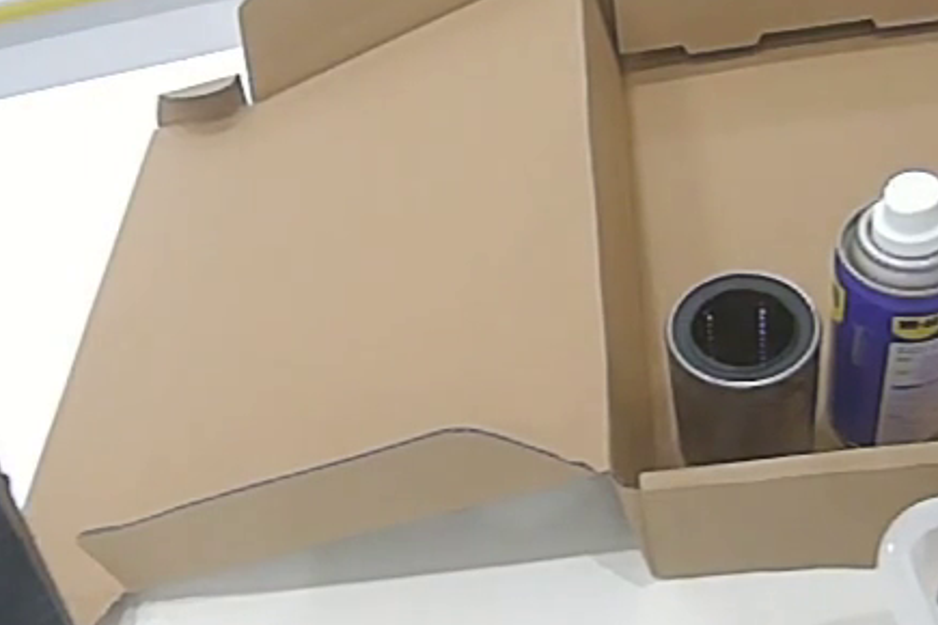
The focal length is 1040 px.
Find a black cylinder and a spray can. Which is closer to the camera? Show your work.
Black cylinder: pixel (742, 337), depth ≈ 36.6 cm
Spray can: pixel (904, 266), depth ≈ 31.2 cm
Comparison: 31.2 < 36.6
Closer: spray can
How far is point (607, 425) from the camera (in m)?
0.338
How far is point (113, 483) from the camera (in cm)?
44.1
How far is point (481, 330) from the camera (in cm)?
39.2
